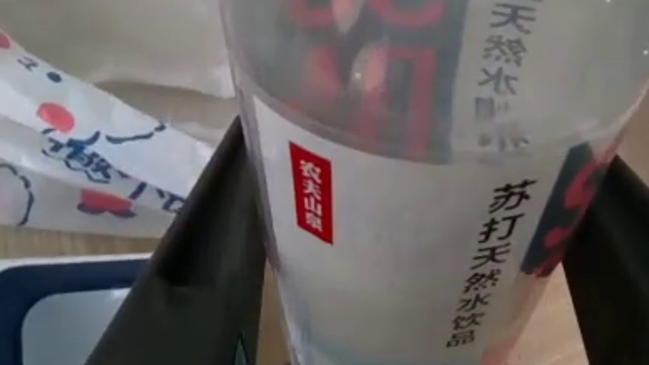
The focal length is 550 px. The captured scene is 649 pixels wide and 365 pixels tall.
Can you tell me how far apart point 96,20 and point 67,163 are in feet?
0.453

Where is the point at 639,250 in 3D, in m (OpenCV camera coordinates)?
(0.050, 0.011, 0.084)

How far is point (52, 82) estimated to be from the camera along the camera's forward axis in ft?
0.754

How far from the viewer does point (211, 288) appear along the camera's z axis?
82mm

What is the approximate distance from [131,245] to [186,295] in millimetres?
230

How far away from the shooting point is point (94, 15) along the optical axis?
0.344 meters

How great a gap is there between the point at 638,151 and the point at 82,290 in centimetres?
29.8

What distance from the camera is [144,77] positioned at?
34.6 centimetres

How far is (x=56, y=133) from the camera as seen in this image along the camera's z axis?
0.223m

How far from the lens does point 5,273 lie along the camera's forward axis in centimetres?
19.6

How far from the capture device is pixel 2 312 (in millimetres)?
191

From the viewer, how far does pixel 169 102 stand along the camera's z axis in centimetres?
35.2

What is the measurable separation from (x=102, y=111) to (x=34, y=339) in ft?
0.311

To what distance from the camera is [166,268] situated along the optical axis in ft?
0.279

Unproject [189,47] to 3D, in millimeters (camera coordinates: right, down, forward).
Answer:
(-90, -91, 366)

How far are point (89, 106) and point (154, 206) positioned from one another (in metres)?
0.065

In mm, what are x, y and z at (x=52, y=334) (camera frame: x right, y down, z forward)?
(-94, 52, 198)
